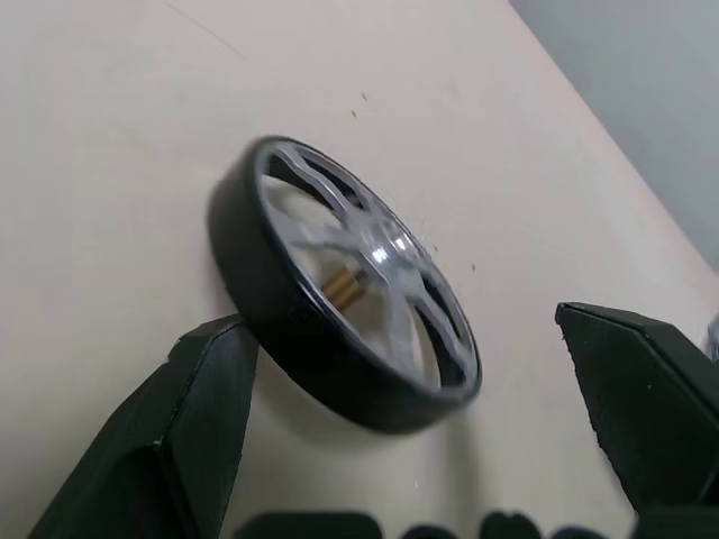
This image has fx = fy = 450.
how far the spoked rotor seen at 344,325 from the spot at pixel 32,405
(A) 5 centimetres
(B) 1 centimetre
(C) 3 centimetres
(A)
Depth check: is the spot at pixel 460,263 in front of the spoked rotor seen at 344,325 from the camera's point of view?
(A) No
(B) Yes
(A)
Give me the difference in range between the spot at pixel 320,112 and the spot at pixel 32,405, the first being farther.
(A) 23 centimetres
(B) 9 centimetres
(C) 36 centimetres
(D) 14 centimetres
(B)
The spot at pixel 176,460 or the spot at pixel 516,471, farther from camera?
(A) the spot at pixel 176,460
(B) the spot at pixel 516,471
(B)
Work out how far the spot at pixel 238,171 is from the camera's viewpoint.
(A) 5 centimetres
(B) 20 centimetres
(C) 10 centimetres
(C)
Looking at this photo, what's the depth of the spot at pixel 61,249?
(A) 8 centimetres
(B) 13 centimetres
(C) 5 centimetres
(A)
